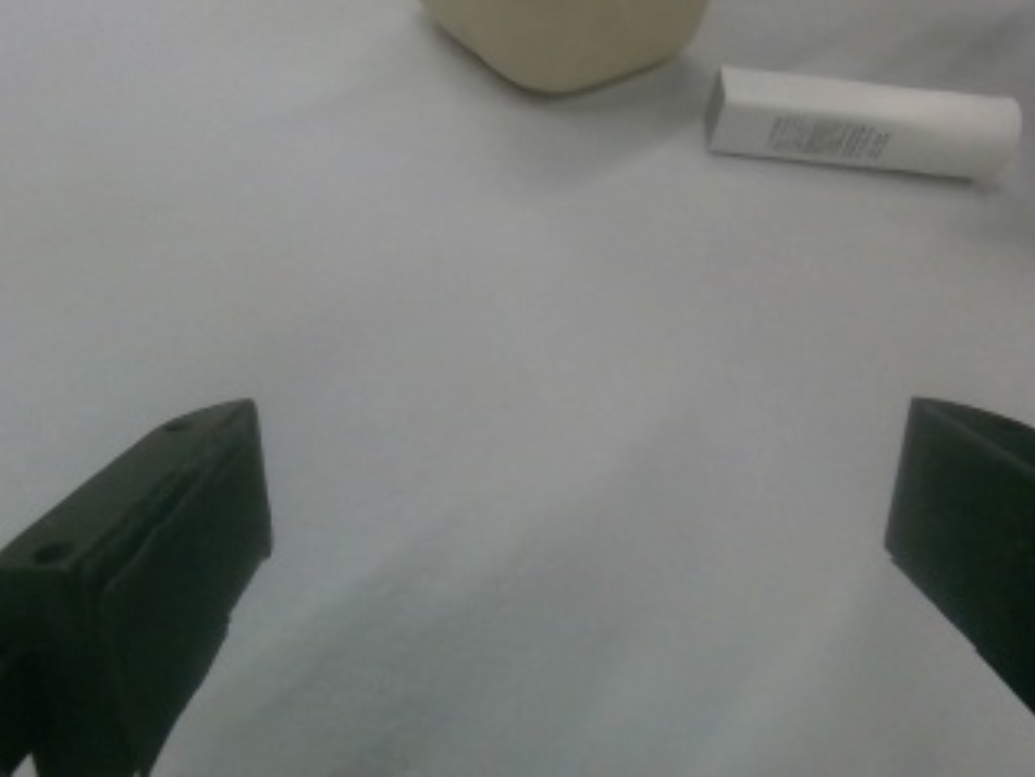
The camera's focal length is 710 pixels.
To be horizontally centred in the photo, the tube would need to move left.
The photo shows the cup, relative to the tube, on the left.
